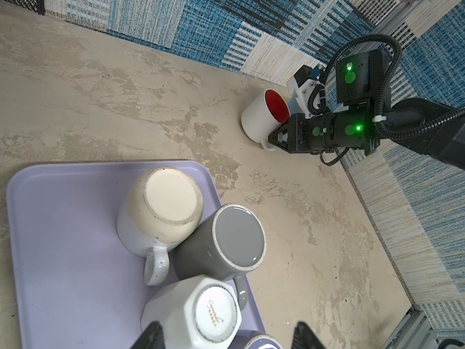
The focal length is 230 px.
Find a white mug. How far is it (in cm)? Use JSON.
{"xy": [159, 216], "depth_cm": 24.4}
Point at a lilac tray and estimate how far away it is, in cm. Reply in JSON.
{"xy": [82, 292], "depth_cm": 26.0}
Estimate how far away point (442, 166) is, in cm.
61.2
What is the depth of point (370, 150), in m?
0.373
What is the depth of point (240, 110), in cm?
57.2
